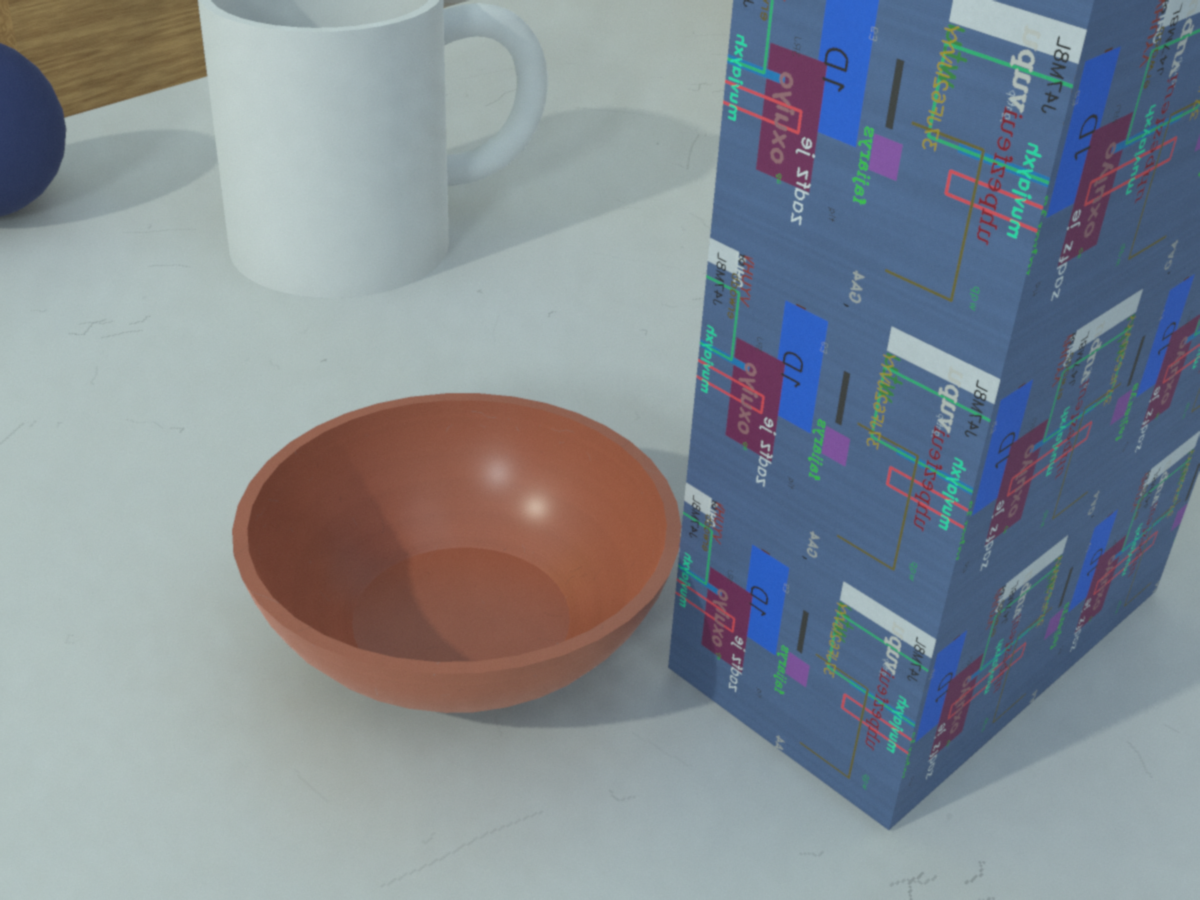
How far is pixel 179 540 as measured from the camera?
331mm

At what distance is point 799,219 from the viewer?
0.23 metres

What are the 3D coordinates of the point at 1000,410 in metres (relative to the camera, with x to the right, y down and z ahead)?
(0.061, -0.006, 0.215)

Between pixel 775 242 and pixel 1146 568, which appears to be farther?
pixel 1146 568

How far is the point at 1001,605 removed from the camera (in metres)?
0.26

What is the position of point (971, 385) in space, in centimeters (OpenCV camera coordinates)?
(5.6, -1.0, 21.4)

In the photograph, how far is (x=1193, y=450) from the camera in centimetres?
29.9

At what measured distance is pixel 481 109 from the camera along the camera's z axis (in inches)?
21.53

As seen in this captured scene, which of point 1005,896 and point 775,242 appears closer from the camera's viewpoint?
point 775,242

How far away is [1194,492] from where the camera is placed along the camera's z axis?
36.4 cm

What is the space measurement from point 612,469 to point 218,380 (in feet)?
0.43

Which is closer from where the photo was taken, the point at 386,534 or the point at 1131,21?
the point at 1131,21

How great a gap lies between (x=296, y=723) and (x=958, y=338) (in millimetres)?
155

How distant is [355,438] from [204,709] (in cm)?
6.9

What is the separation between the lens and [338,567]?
0.31 metres

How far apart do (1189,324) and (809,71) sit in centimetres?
9.6

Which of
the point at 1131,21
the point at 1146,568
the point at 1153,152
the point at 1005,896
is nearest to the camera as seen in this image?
the point at 1131,21

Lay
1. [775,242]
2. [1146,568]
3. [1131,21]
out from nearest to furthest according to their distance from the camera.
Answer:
[1131,21] → [775,242] → [1146,568]

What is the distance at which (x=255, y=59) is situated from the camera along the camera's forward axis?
385 millimetres

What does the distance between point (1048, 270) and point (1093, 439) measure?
5.7cm

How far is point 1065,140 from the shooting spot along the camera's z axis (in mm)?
189

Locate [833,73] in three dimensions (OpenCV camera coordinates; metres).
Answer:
(0.035, -0.056, 0.210)
